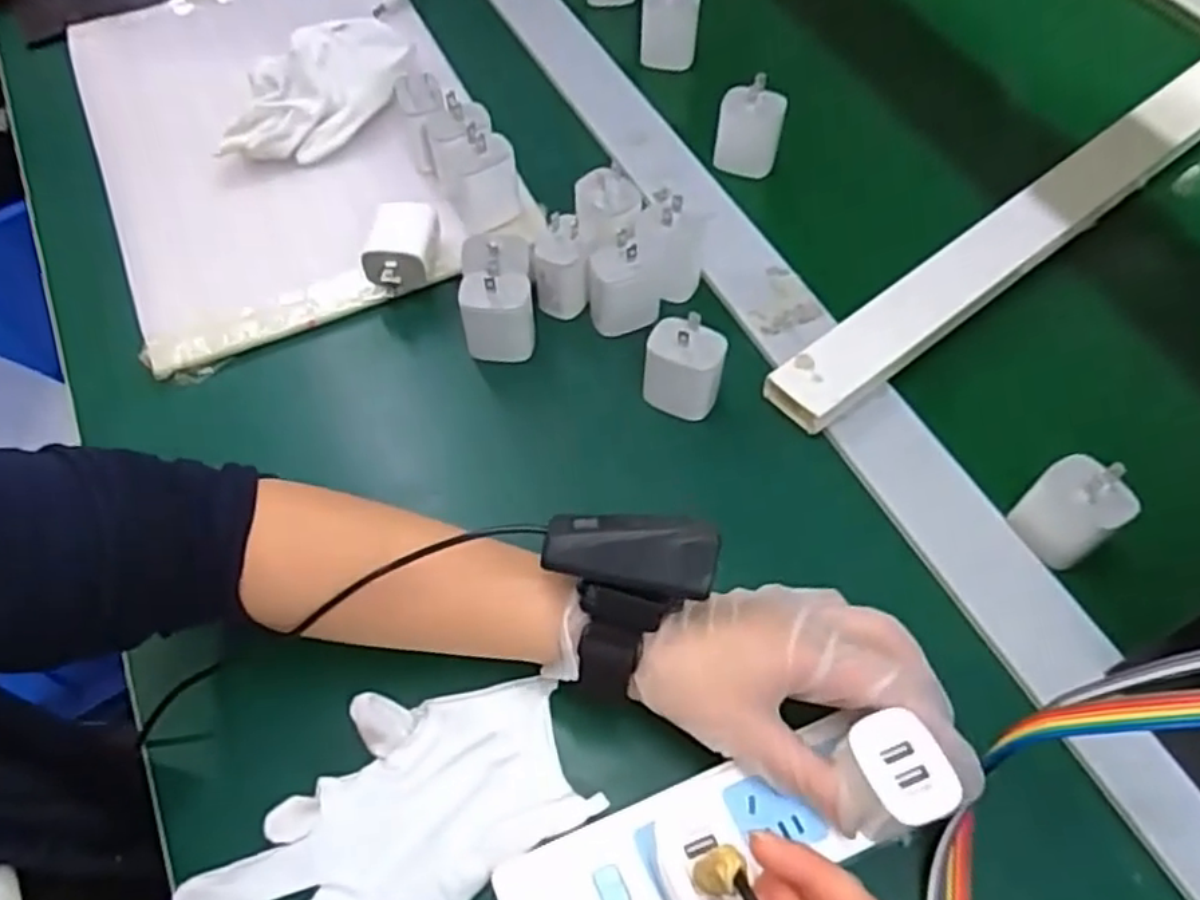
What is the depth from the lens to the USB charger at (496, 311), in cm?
50.2
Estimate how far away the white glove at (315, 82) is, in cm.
60.8
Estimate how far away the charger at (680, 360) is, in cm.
47.4
